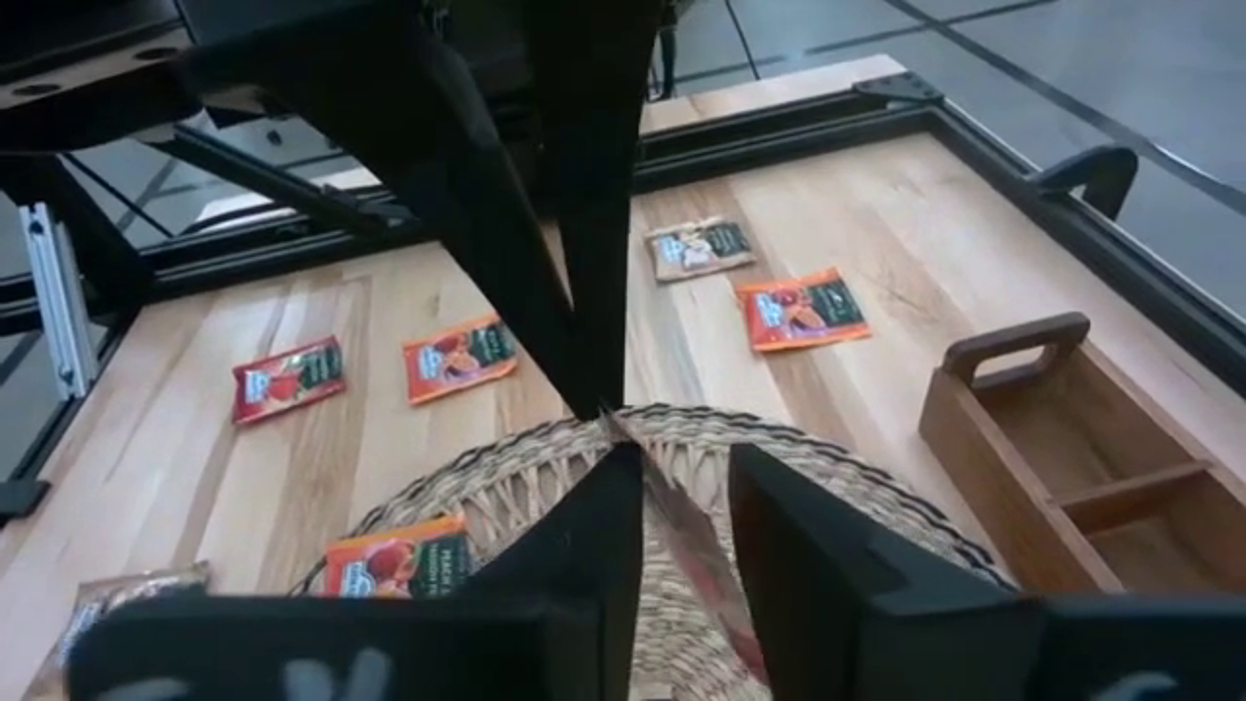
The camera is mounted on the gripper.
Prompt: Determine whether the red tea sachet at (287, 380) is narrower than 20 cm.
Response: Yes.

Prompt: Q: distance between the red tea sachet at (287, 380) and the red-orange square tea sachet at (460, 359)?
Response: 12.7 cm.

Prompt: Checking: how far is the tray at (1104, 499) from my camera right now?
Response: 25.8 cm.

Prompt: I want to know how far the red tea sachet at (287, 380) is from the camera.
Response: 44.6 cm.

